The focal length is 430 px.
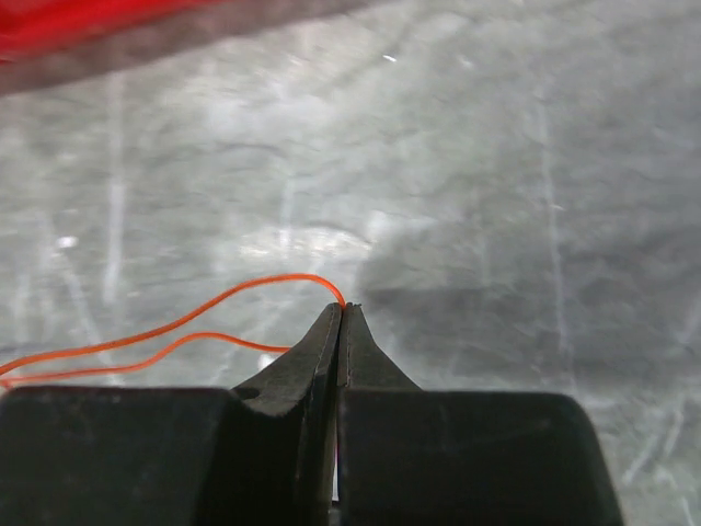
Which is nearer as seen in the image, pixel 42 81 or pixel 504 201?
pixel 504 201

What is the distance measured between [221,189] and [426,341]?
0.097 metres

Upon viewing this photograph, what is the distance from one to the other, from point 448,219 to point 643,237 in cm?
6.0

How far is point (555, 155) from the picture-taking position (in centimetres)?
13.1

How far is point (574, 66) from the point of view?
12.3cm

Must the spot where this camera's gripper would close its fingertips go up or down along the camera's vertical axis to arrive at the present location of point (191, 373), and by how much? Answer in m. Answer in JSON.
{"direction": "down", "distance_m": 0.033}

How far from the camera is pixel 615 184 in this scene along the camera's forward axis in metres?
0.130

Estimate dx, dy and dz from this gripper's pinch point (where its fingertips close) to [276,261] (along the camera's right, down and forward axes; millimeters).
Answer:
(-27, -18, 18)

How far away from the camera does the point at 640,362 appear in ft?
0.474

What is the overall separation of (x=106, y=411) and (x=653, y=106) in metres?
0.147

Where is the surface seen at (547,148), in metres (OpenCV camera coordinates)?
(0.058, -0.034, 0.131)

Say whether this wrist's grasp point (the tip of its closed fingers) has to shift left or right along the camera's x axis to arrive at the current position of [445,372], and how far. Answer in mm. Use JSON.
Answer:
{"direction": "right", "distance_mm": 38}

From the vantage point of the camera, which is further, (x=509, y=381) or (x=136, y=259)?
(x=136, y=259)

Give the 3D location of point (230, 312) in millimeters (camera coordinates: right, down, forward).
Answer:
(-54, 22, 181)

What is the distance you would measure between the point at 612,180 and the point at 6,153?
0.238 m

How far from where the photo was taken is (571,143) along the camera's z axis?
129mm

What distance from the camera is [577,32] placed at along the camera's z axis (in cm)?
12.0

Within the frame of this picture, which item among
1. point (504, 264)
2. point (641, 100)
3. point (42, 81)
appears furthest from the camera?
point (42, 81)

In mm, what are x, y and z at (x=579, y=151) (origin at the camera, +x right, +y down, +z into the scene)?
(67, -33, 129)

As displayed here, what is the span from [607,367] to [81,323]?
22.7 cm

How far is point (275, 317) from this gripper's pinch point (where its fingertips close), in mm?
39

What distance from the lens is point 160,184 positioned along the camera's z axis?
170 millimetres

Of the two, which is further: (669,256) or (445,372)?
(445,372)

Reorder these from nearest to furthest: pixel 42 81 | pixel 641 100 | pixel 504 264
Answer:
pixel 641 100, pixel 504 264, pixel 42 81

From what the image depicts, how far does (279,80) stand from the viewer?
0.477ft

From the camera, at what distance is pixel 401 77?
0.135 meters
